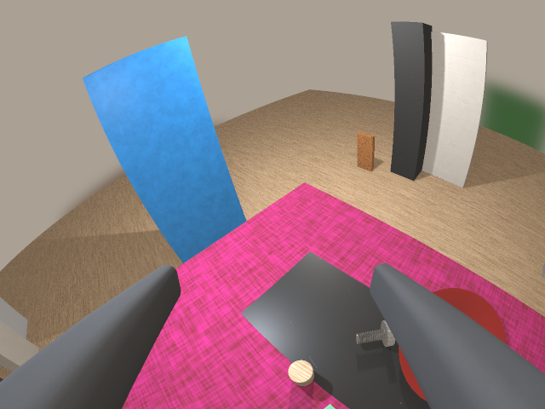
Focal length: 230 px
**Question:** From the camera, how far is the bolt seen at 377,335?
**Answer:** 12.3 in

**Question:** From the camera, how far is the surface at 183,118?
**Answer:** 46.9 in

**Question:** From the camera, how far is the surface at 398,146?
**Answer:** 78.7 in

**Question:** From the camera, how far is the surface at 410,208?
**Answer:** 70.4 in

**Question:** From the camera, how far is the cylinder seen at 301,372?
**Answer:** 10.9 in

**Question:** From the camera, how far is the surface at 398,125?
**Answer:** 73.9 in

